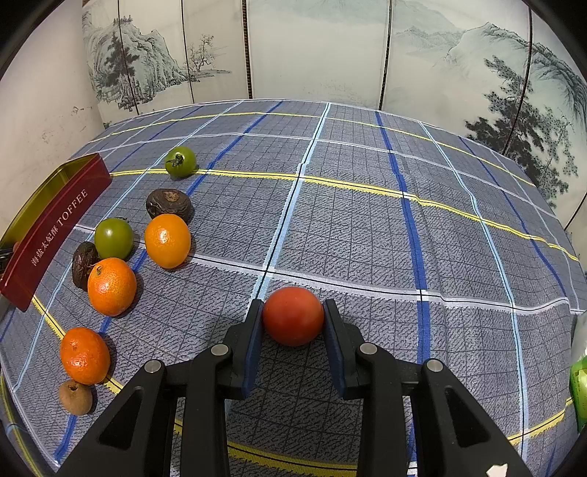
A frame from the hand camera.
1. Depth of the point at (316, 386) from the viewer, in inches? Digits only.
4.0
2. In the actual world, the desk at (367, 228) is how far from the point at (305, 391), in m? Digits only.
0.127
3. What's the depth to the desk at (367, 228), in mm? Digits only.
172
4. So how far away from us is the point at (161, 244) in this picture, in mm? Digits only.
131
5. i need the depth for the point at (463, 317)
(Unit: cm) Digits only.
11.8
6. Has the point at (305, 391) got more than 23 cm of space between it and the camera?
No.
